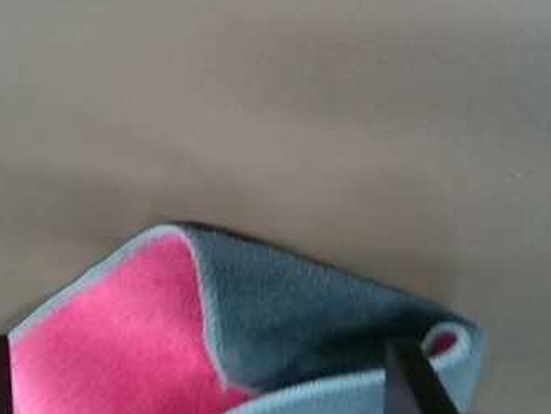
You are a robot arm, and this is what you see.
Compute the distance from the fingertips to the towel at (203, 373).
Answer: 91 millimeters
